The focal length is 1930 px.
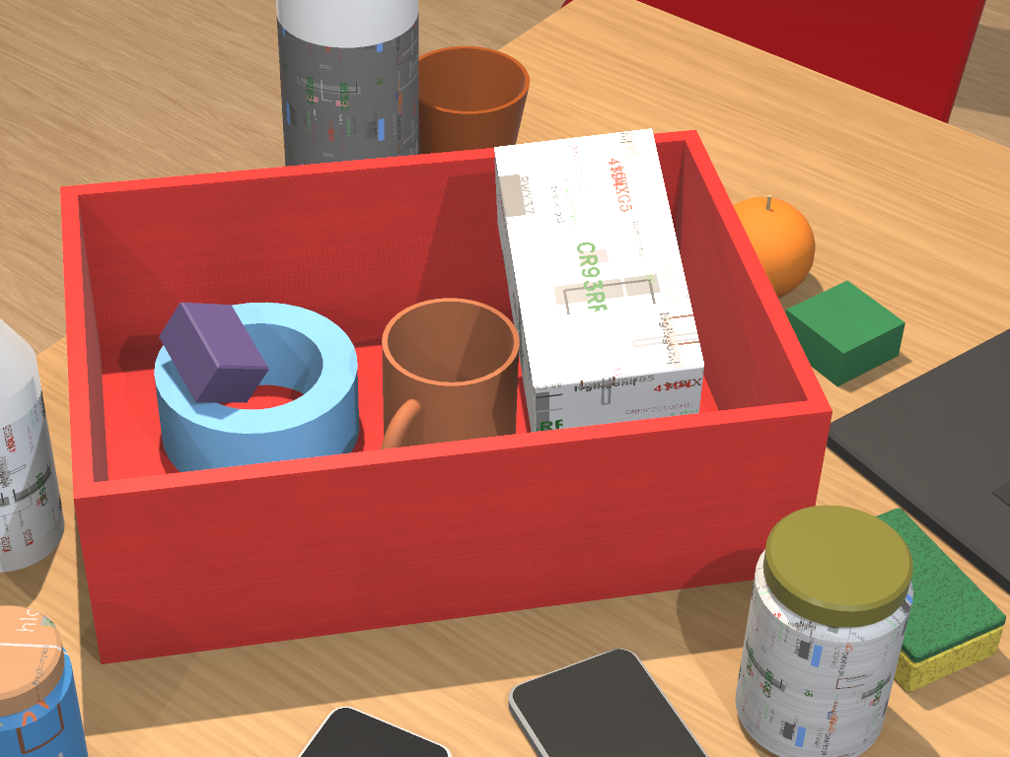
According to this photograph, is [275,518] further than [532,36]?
No

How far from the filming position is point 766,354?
1052mm

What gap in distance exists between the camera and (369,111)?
1203mm

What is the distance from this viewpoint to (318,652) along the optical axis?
101.1 cm

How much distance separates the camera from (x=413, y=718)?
0.980 meters

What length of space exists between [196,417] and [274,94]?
1.813 m

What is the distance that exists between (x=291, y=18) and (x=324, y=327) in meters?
0.195

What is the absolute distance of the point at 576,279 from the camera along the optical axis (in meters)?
1.018

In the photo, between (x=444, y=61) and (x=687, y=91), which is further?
(x=687, y=91)

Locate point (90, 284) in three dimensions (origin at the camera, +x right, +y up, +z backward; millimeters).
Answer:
(-245, 56, -1144)

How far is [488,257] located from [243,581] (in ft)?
1.002

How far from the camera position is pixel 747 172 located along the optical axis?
1353 mm

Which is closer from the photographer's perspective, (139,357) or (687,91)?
(139,357)

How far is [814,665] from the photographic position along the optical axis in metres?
0.910

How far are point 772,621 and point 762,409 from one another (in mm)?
123

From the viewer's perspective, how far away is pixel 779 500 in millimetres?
1020

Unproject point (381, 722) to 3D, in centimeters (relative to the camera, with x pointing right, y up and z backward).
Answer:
(-6.2, -17.2, -96.7)
